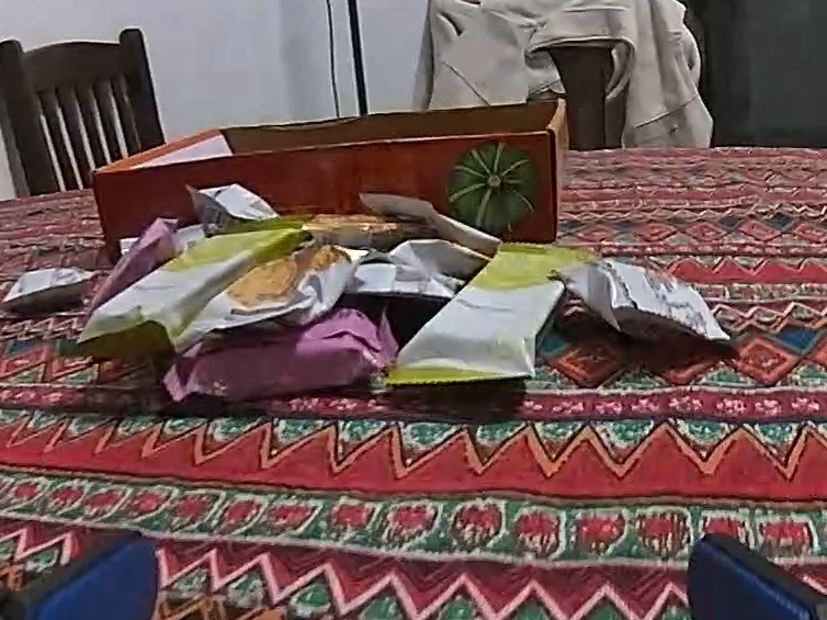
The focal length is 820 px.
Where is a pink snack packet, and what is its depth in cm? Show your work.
Location: (341, 349)
Edge pixels: (166, 386), (393, 336)
Span in pixels = sqrt((393 - 166)**2 + (386 - 336)**2) = 232 px
Actual span ~ 9.2 cm
Depth = focal length * actual span / span in pixels = 820 * 9.2 / 232 = 32.5 cm
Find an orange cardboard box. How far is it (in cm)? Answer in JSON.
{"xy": [487, 166], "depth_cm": 49.0}
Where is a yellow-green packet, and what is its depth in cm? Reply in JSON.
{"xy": [487, 334], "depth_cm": 30.9}
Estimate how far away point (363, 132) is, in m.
0.716
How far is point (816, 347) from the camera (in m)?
0.311
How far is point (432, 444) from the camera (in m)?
0.272
